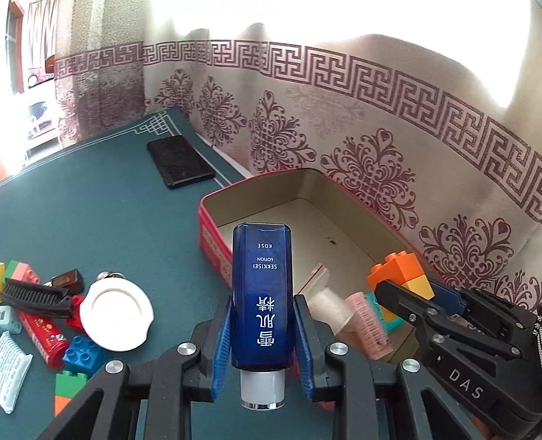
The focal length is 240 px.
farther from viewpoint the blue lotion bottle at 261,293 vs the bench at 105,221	The bench.
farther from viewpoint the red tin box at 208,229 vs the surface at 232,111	The surface at 232,111.
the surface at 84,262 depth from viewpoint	21.8 cm.
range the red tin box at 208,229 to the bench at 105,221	16.5 cm.
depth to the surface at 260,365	9.1 cm.
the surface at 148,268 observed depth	23.5 cm.
